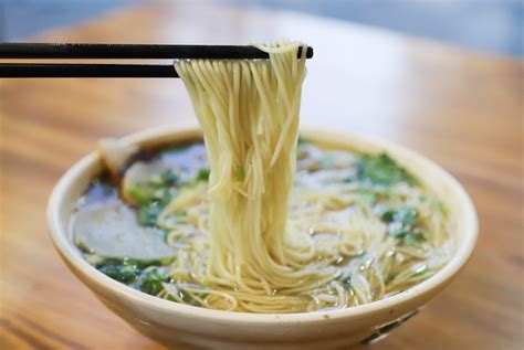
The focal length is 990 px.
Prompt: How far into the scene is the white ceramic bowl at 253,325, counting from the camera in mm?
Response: 401

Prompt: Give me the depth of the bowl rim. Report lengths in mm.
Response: 402

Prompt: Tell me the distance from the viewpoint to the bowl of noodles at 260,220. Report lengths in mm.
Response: 469

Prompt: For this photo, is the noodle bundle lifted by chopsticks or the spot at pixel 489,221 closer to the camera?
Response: noodle bundle lifted by chopsticks

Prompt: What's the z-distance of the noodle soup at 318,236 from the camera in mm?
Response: 506

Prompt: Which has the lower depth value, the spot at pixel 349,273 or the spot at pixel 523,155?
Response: spot at pixel 349,273

